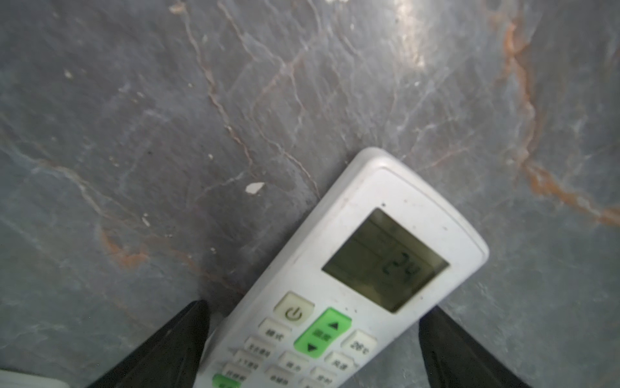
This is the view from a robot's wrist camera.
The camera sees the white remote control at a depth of 7 centimeters.
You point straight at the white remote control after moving 2 centimeters to the right and 4 centimeters up.
